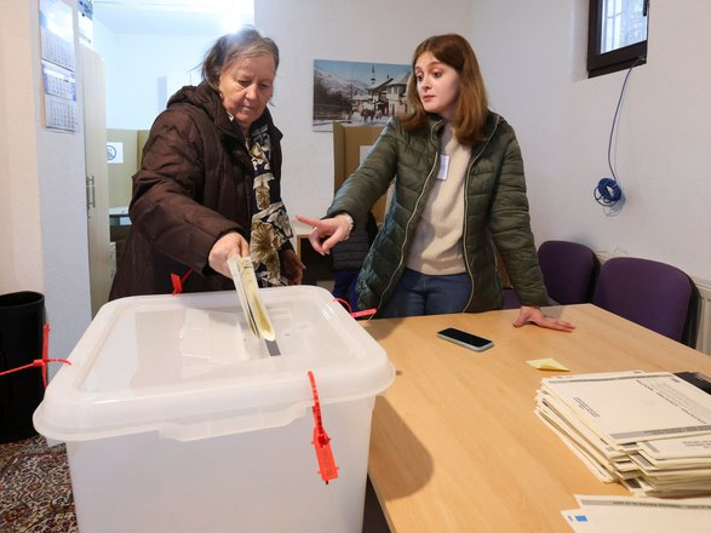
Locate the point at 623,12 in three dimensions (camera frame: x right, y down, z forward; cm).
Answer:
(133, -126, 271)

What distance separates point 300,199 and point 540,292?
9.00 feet

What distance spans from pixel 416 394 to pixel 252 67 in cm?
85

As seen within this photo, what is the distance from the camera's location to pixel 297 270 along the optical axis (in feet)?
5.19

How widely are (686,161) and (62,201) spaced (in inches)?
111

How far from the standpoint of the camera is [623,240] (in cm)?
262

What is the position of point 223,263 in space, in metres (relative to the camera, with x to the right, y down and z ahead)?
(-0.23, -0.01, 0.94)

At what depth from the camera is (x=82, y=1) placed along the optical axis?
11.2 ft

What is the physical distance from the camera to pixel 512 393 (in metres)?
1.10

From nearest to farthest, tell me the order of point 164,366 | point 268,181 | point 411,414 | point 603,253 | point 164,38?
point 164,366, point 411,414, point 268,181, point 603,253, point 164,38

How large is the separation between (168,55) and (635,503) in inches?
277

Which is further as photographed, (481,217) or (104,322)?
(481,217)

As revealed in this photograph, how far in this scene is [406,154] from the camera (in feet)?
5.34

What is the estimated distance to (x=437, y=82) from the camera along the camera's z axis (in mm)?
1599

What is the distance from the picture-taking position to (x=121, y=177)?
16.2 ft

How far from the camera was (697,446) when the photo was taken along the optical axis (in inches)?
31.0

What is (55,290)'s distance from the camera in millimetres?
2551

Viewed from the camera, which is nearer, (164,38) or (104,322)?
(104,322)

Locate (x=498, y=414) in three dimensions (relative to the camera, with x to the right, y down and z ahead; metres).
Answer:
(0.27, 0.28, 1.01)

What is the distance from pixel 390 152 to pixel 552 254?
1690 mm

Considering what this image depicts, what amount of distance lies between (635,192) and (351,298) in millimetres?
1401

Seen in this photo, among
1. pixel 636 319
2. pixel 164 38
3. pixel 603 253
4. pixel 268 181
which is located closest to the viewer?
pixel 268 181

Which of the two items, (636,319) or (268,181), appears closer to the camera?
(268,181)
